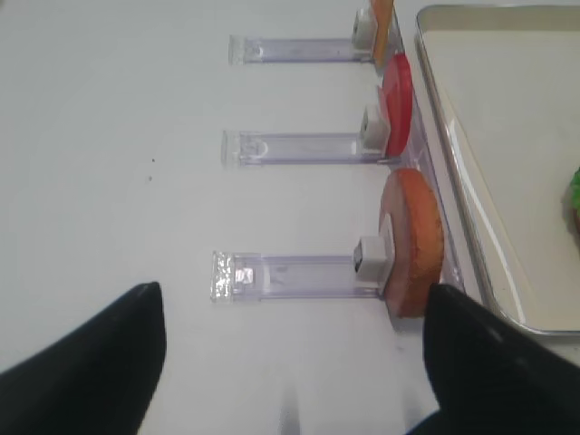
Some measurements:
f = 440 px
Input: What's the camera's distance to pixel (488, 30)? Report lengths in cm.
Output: ~50.2 cm
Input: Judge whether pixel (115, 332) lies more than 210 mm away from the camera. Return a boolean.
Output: False
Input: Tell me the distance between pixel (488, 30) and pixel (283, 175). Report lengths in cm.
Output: ~30.3 cm
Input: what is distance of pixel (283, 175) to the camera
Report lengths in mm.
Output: ~394 mm
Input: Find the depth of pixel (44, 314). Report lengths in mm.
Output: ~323 mm
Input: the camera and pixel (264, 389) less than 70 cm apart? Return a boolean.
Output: True
